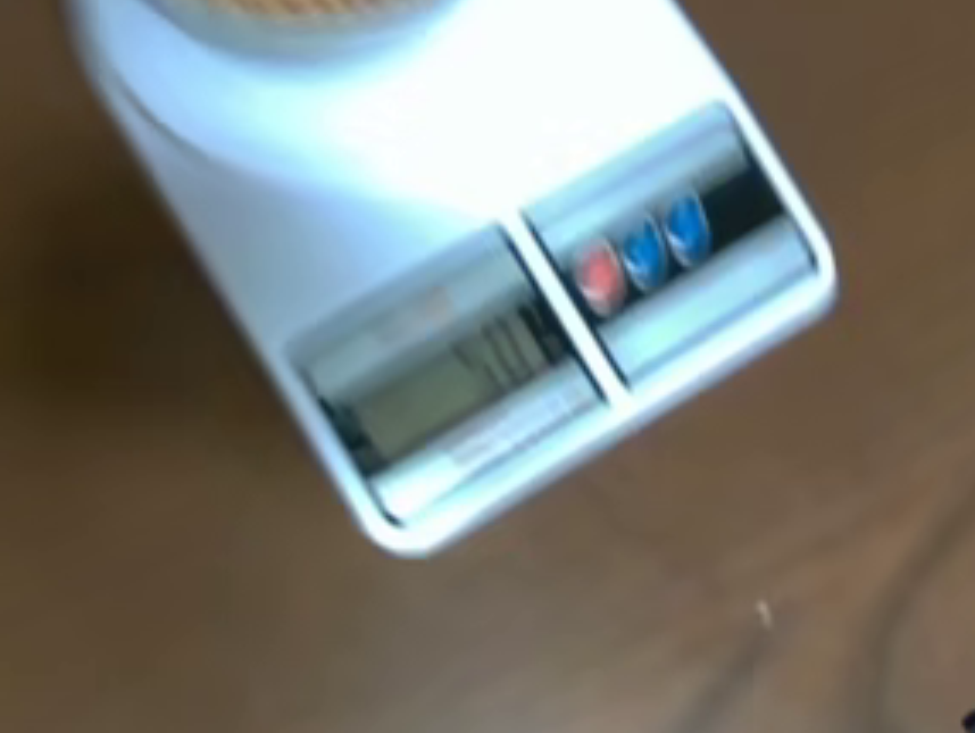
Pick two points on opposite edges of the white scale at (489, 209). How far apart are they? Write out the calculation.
Actual span ≈ 15.3 cm
Opposite edges: (211, 279), (672, 1)
Span in the image = sqrt((672 - 211)^2 + (279 - 1)^2) = 538 px
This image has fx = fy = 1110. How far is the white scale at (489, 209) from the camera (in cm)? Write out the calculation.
Depth = focal length * actual span / span in the image = 1110 * 15.3 / 538 = 31.6 cm
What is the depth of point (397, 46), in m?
0.274
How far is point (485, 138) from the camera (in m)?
0.299
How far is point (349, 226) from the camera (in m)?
0.296
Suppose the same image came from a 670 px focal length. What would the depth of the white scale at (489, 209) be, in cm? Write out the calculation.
Depth = focal length * actual span / span in the image = 670 * 15.3 / 538 = 19.1 cm
